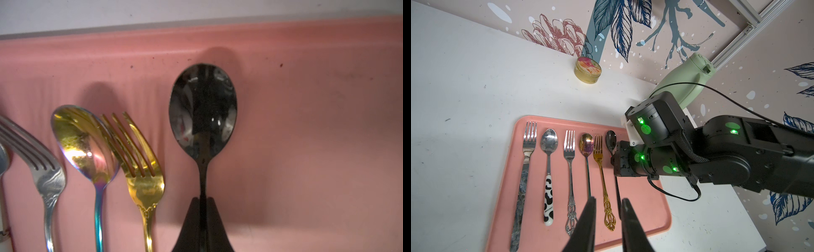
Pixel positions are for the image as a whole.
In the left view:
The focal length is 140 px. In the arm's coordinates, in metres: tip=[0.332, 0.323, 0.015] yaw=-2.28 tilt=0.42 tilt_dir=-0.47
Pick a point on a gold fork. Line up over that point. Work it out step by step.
Gold fork: at (143, 185)
Going straight down, the gripper lands at: (203, 205)
Offset right in the image ≈ -0.041 m
Offset up in the image ≈ 0.011 m
Image right, in the arm's axes = (cos(yaw), sin(yaw)) = (cos(-2.28), sin(-2.28)) = (-0.651, -0.759)
Image up, in the arm's axes = (-sin(yaw), cos(yaw)) = (0.759, -0.651)
Move = offset right * image right + offset up * image up = -0.041 * (-0.651, -0.759) + 0.011 * (0.759, -0.651) = (0.035, 0.024) m
Target = tip + move = (0.332, 0.323) + (0.035, 0.024) = (0.367, 0.347) m
Distance to move = sqrt(0.035^2 + 0.024^2) = 0.042 m
Lined up to begin with (within 0.02 m)? 0.042 >= 0.02, so no
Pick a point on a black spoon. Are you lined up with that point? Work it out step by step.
Black spoon: at (203, 109)
Going straight down, the gripper lands at: (203, 205)
Offset right in the image ≈ 0.001 m
Offset up in the image ≈ 0.059 m
Image right, in the arm's axes = (cos(yaw), sin(yaw)) = (cos(-2.28), sin(-2.28)) = (-0.651, -0.759)
Image up, in the arm's axes = (-sin(yaw), cos(yaw)) = (0.759, -0.651)
Move = offset right * image right + offset up * image up = 0.001 * (-0.651, -0.759) + 0.059 * (0.759, -0.651) = (0.044, -0.039) m
Target = tip + move = (0.332, 0.323) + (0.044, -0.039) = (0.376, 0.284) m
Distance to move = sqrt(0.044^2 + (-0.039)^2) = 0.059 m
Lined up (within 0.02 m)? 0.059 >= 0.02, so no
